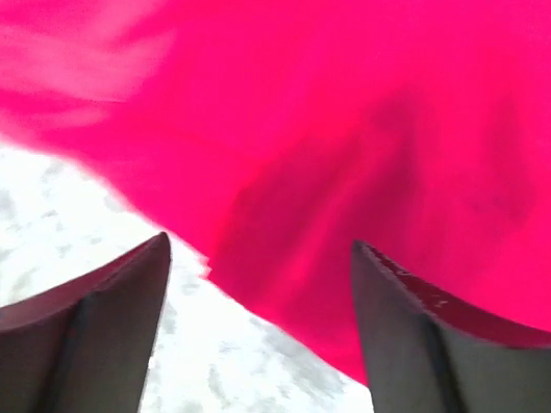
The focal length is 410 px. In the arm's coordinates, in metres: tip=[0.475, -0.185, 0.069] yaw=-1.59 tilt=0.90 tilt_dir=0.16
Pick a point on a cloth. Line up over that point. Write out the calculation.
Cloth: pixel (290, 103)
Spot straight below the gripper: (283, 236)
Offset right in the picture ≈ 0.003 m
Offset up in the picture ≈ 0.062 m
Picture right, in the arm's axes = (cos(yaw), sin(yaw)) = (cos(-1.59), sin(-1.59)) = (-0.019, -1.000)
Picture up, in the arm's axes = (-sin(yaw), cos(yaw)) = (1.000, -0.019)
Move = offset right × picture right + offset up × picture up = 0.003 × (-0.019, -1.000) + 0.062 × (1.000, -0.019) = (0.062, -0.004) m
New position = tip + move = (0.475, -0.185) + (0.062, -0.004) = (0.537, -0.189) m
Length of the move = √(0.062² + (-0.004)²) = 0.062 m
Lined up before moving (within 0.02 m)? 0.062 ≥ 0.02, so no
